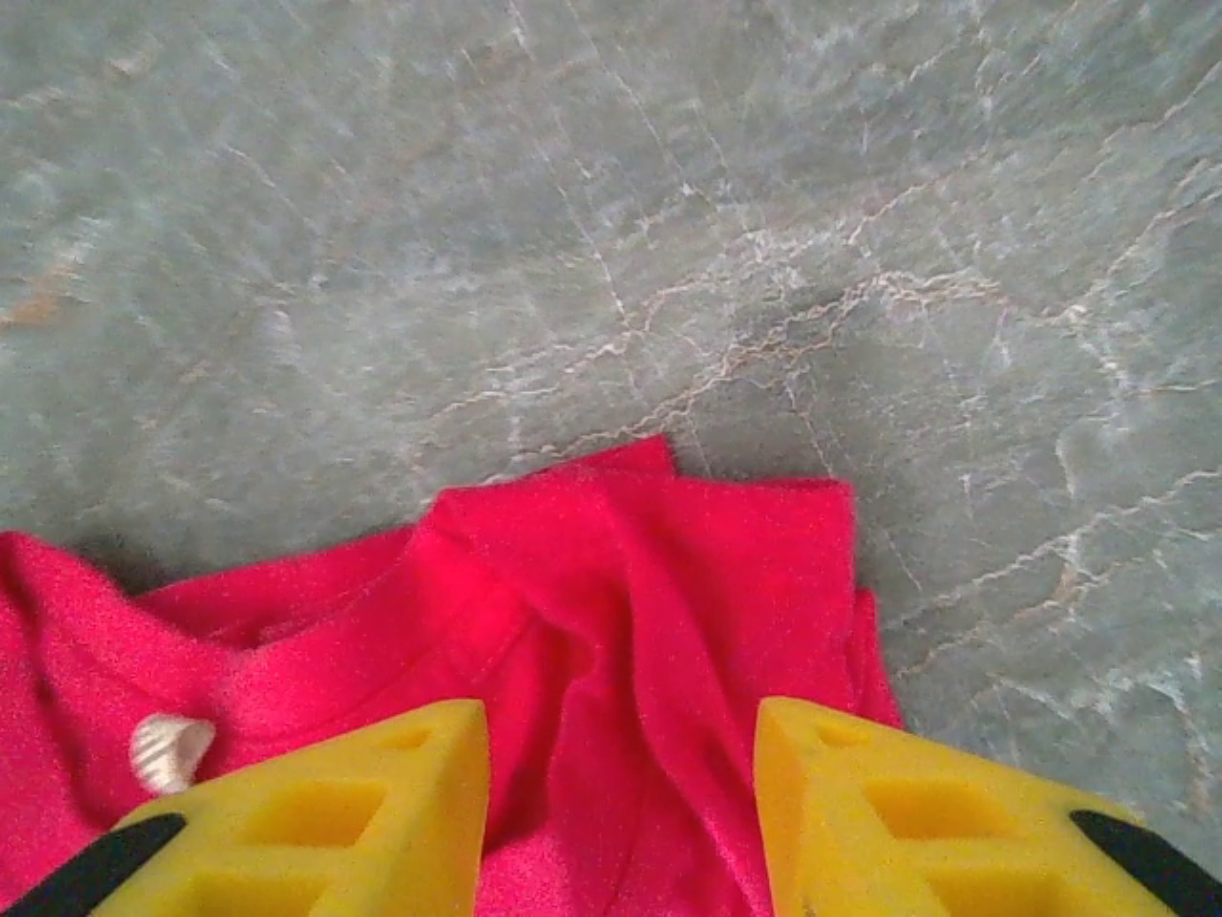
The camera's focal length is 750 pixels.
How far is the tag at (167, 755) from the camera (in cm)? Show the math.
True size ≈ 1.4 cm
Opposite edges: (130, 755), (203, 755)
Size in pixels = 203 - 130 = 73 px
Distance = focal length * true size / size in pixels = 750 * 1.4 / 73 = 14.4 cm
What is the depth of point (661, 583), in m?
0.14
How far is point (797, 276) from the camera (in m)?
0.15
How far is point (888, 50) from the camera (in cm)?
13.9
